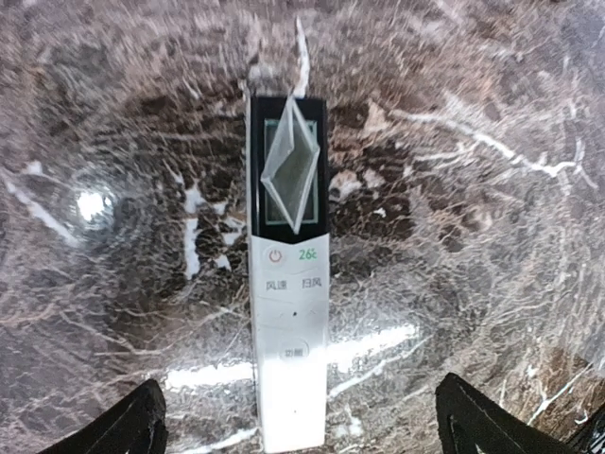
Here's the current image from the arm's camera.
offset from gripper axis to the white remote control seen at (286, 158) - 0.5 cm left and 6.4 cm up
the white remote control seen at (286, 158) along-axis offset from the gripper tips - 5.0 cm
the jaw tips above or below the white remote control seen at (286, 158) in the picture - below
